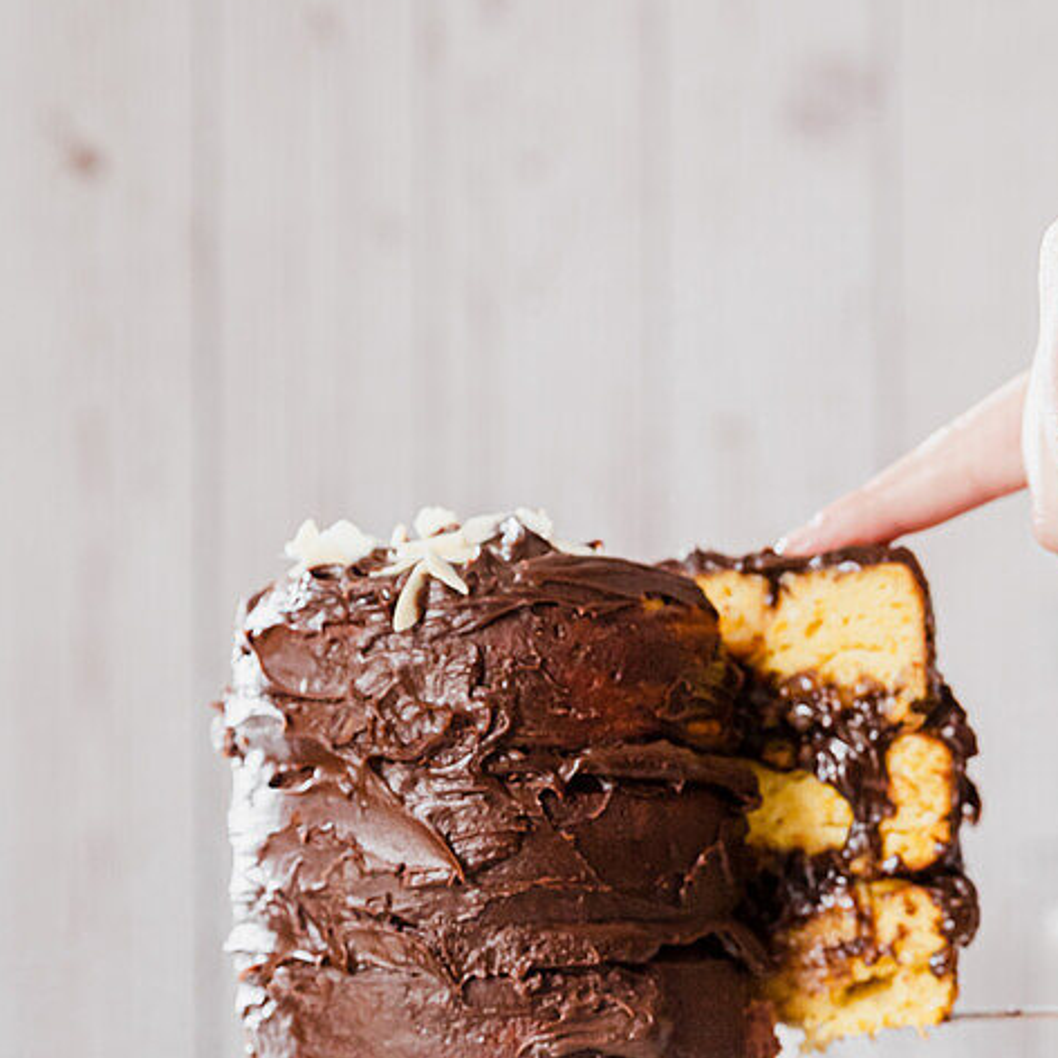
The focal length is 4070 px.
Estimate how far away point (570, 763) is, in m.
0.841
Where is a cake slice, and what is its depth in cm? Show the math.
Pixel: (850, 785)
Opposite edges: (814, 559), (879, 1027)
Span in the image = sqrt((879 - 814)^2 + (1027 - 559)^2) = 472 px
Actual span ≈ 10.2 cm
Distance from the camera = focal length * actual span / span in the image = 4070 * 10.2 / 472 = 88.0 cm
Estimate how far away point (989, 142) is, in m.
1.378
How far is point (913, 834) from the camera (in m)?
0.869
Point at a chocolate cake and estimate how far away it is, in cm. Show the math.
Pixel: (577, 814)
Opposite edges: (236, 792), (953, 837)
Span in the image = sqrt((953 - 236)^2 + (837 - 792)^2) = 718 px
Actual span ≈ 15.1 cm
Distance from the camera = focal length * actual span / span in the image = 4070 * 15.1 / 718 = 85.6 cm
